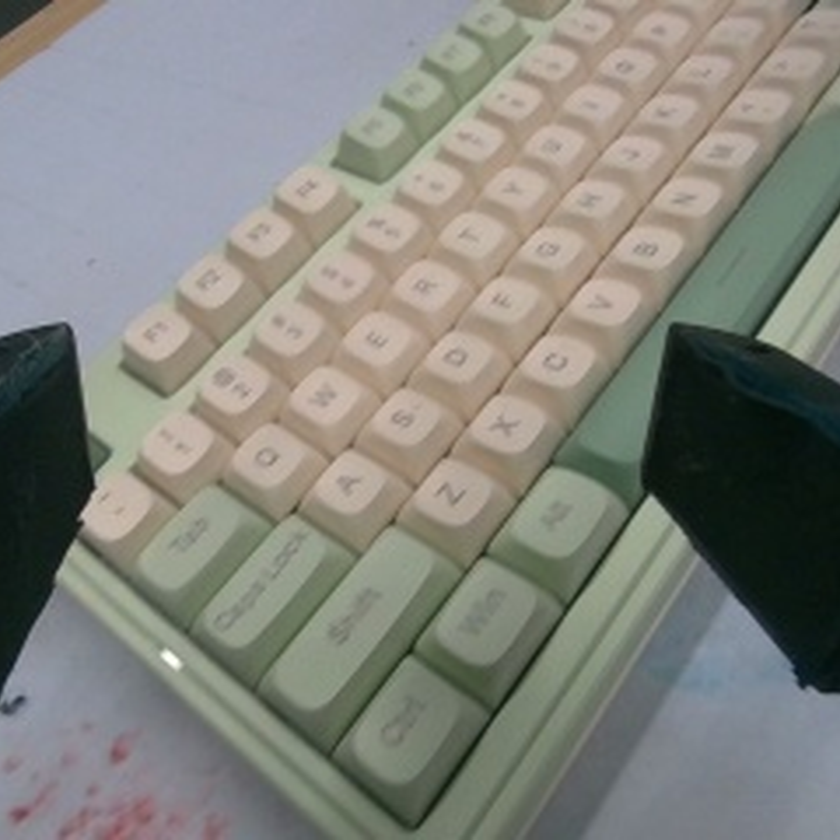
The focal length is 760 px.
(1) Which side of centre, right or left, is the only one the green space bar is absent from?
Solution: Left
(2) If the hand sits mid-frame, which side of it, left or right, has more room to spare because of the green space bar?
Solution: Left
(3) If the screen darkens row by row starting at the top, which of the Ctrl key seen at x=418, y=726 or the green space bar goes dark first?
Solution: The green space bar
